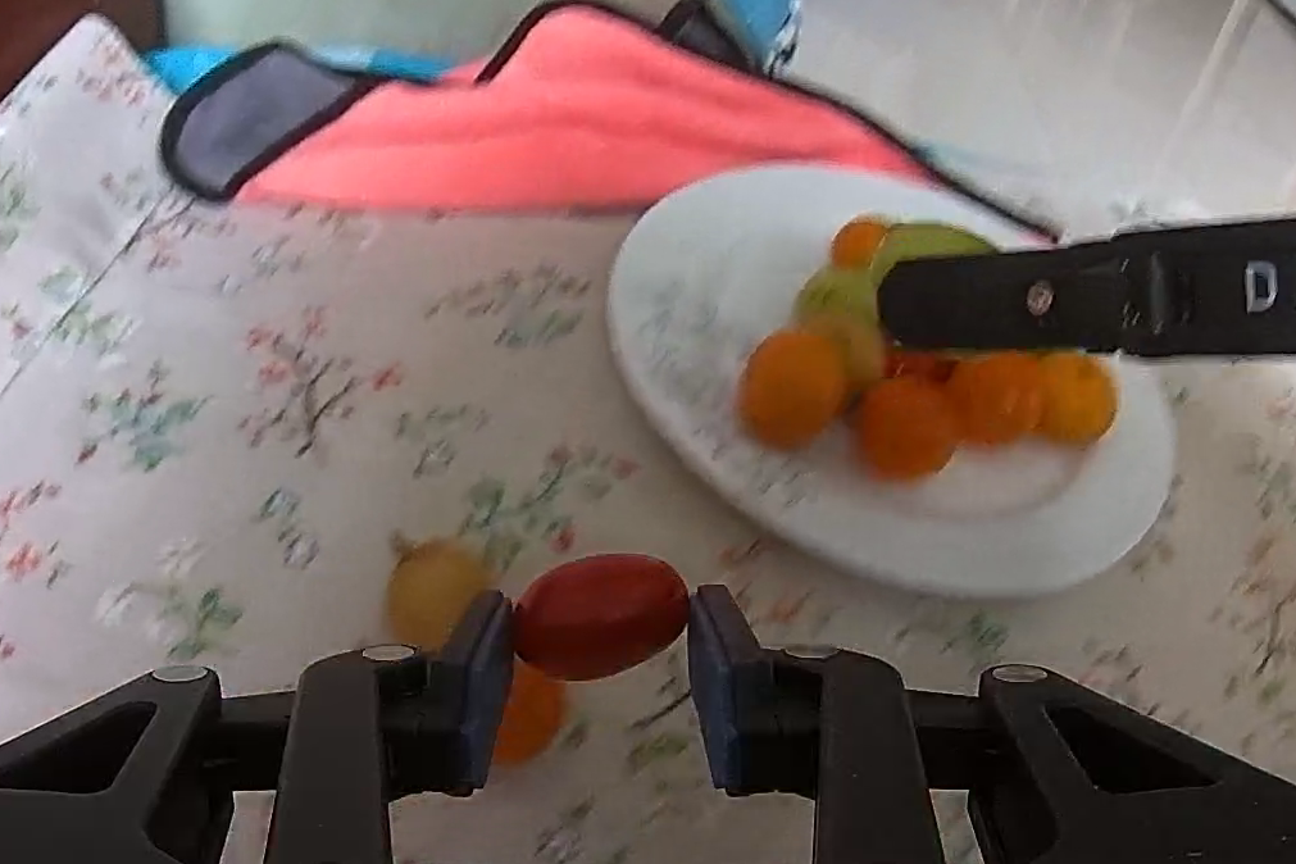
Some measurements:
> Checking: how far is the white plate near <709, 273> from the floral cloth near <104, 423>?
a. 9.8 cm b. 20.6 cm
b. 20.6 cm
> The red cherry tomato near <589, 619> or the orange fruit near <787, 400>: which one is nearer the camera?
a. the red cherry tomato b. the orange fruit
a. the red cherry tomato
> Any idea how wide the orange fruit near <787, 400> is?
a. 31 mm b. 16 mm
a. 31 mm
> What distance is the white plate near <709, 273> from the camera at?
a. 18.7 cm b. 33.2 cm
b. 33.2 cm
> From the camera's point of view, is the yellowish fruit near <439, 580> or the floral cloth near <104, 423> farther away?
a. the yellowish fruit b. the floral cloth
b. the floral cloth
